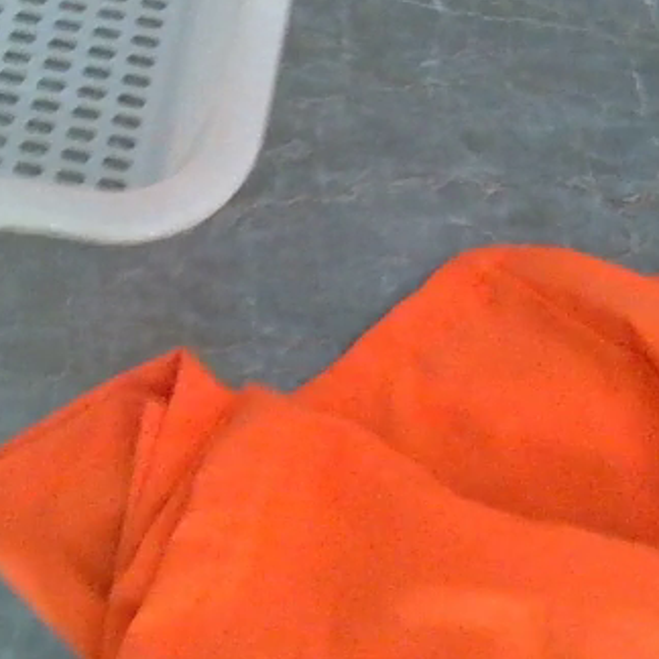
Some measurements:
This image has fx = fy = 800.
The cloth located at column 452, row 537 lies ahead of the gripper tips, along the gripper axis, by 5.1 in.
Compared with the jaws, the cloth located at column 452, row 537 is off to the right.
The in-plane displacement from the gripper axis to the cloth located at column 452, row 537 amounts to 1.5 in to the right and 4.0 in down.
